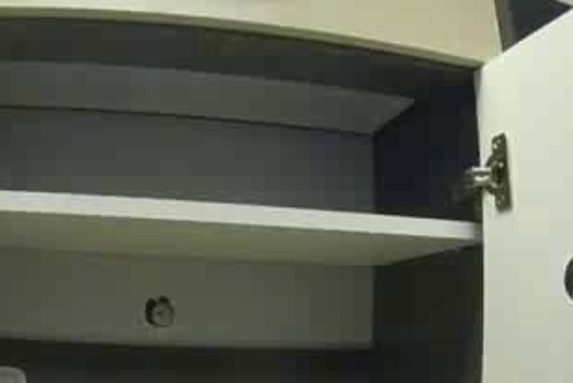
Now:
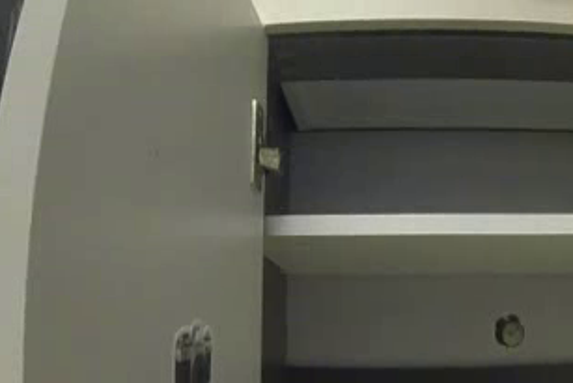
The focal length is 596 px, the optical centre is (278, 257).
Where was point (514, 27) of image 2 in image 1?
[142, 17]
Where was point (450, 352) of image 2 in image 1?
[101, 329]
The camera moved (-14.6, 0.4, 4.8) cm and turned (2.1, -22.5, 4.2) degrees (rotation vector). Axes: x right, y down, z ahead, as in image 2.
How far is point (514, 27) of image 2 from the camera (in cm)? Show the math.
Same point in image 1: (142, 17)
Lens distortion: too large to triangulate
Depth by eye ≈ 42.1 cm
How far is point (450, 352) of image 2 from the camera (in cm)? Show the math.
Same point in image 1: (101, 329)
Lens distortion: too large to triangulate
Depth by eye ≈ 78.2 cm
